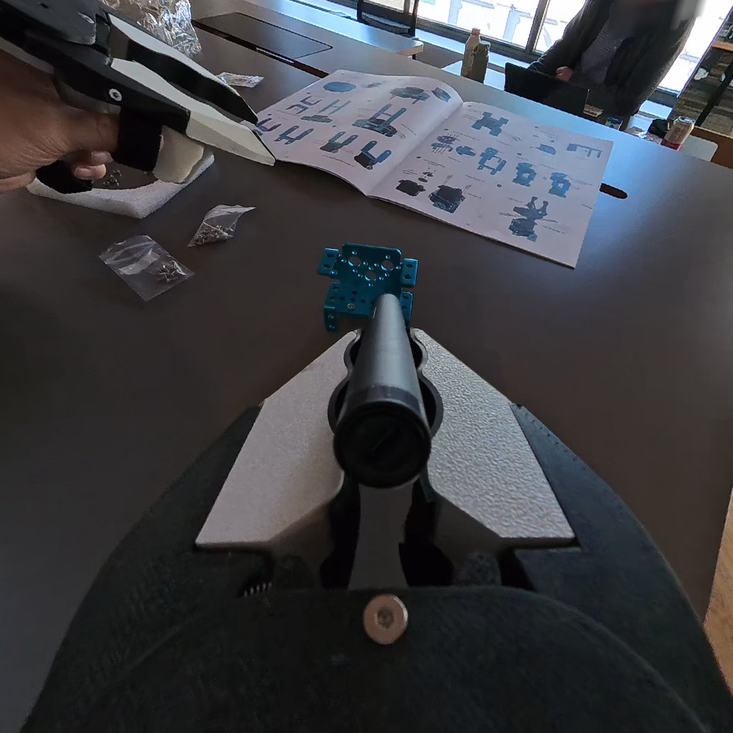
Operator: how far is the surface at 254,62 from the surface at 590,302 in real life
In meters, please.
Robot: roughly 0.610 m
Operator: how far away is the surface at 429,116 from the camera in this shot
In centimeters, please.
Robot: About 45.6 cm.
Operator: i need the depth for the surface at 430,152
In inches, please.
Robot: It's about 16.3 in away.
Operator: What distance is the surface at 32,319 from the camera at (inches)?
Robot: That's 10.6 in.
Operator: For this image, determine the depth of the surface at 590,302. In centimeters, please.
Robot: Close to 28.6 cm.
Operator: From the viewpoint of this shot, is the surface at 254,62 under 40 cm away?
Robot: no
